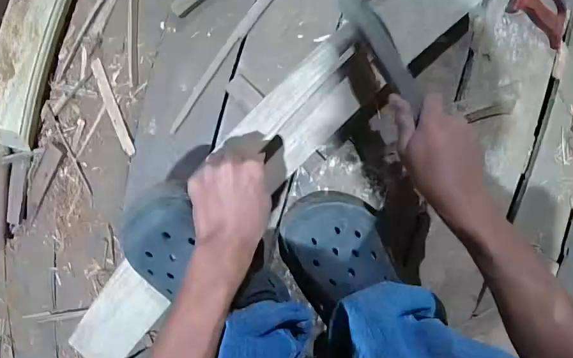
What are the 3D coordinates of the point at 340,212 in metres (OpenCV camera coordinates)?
(0.065, 0.040, 0.473)

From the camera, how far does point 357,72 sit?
423mm

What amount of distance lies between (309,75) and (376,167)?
0.152 metres

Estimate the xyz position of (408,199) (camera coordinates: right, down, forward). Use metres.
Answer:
(0.163, 0.025, 0.509)

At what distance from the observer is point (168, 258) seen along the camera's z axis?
14.89 inches

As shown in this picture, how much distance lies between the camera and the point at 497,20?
0.461 meters

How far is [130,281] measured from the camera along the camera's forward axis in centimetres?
47.5

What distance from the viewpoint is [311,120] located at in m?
0.440

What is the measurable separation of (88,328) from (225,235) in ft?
1.035

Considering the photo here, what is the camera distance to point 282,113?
43.5cm

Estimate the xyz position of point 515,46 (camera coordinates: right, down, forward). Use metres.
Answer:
(0.313, -0.201, 0.468)

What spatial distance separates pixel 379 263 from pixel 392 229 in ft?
0.222

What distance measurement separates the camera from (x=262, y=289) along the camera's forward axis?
1.424 ft

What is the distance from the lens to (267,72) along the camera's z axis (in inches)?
18.89

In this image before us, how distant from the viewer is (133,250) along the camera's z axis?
14.52 inches

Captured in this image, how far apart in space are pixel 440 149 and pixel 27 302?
2.131ft
